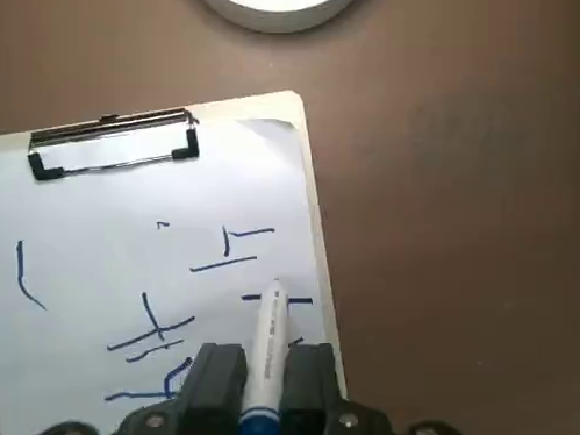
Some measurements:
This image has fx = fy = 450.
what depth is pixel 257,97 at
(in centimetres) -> 26.4 centimetres.
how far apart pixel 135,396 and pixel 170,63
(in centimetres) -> 20.4 centimetres.
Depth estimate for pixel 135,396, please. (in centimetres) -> 28.0 centimetres.
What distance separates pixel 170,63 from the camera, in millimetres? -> 261 millimetres.
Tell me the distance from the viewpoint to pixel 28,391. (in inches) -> 10.9 inches.
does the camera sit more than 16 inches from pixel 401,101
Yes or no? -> No.
